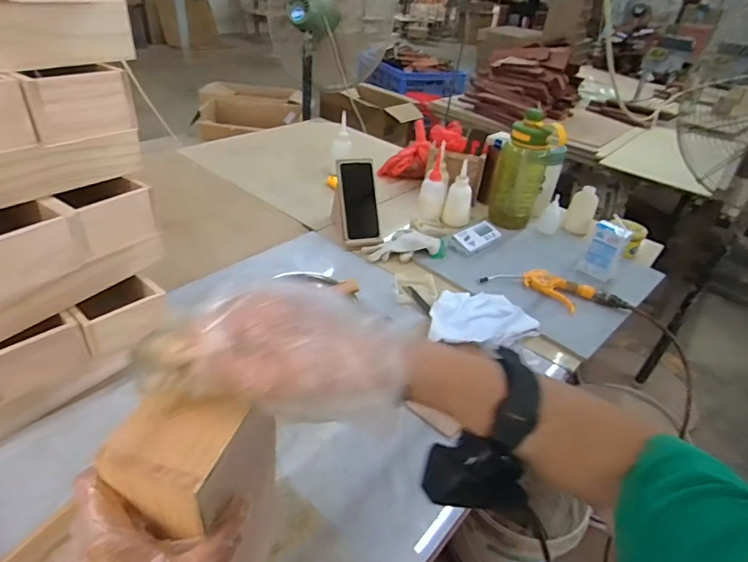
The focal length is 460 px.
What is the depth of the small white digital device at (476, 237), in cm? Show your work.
Opposite edges: (455, 247), (496, 227)
Real size ≈ 10.1 cm
Size in the image = sqrt((496 - 455)^2 + (247 - 227)^2) = 46 px
Depth = focal length * real size / size in the image = 460 * 10.1 / 46 = 101.0 cm
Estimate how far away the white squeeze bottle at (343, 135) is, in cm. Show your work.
Opposite edges: (346, 111), (332, 158)
Real size ≈ 13.2 cm
Size in the image = sqrt((346 - 332)^2 + (158 - 111)^2) = 49 px
Depth = focal length * real size / size in the image = 460 * 13.2 / 49 = 123.9 cm
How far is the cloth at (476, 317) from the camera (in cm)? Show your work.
Opposite edges: (429, 315), (538, 322)
Real size ≈ 18.9 cm
Size in the image = sqrt((538 - 429)^2 + (322 - 315)^2) = 109 px
Depth = focal length * real size / size in the image = 460 * 18.9 / 109 = 79.8 cm
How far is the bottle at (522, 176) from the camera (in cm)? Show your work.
Opposite edges: (542, 108), (501, 227)
Real size ≈ 29.1 cm
Size in the image = sqrt((542 - 501)^2 + (227 - 108)^2) = 126 px
Depth = focal length * real size / size in the image = 460 * 29.1 / 126 = 106.2 cm
